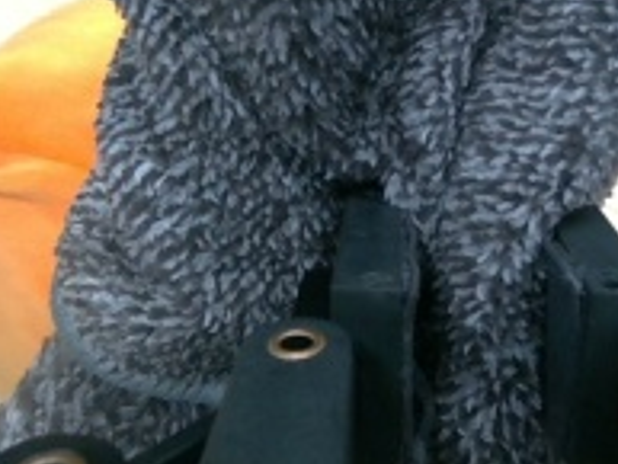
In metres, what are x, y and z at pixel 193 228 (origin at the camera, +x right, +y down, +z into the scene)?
(-0.014, -0.001, 0.087)

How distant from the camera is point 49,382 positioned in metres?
0.095

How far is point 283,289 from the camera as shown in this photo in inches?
3.54

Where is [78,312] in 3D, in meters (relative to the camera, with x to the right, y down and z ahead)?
(-0.028, 0.010, 0.091)

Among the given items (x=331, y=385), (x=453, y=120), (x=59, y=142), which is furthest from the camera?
(x=59, y=142)

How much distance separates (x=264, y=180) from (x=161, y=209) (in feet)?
0.042

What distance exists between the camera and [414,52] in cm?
8.2

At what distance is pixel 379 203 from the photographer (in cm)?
8.7

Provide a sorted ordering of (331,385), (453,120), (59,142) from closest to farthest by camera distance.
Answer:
(331,385), (453,120), (59,142)

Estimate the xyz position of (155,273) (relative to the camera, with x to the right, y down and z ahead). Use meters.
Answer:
(-0.018, 0.005, 0.089)

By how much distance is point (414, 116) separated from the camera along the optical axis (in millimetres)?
83

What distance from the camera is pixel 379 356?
2.85 inches

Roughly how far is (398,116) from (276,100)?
0.049 feet

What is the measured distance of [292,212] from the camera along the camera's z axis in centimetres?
8.8

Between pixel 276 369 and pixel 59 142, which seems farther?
pixel 59 142

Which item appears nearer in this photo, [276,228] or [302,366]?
[302,366]

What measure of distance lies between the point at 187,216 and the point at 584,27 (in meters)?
0.051

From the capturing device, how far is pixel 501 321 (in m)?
0.080

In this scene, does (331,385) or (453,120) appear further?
(453,120)

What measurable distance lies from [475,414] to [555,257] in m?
0.021

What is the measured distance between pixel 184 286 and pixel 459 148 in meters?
0.038

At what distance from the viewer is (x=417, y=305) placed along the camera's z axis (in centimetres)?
8.7
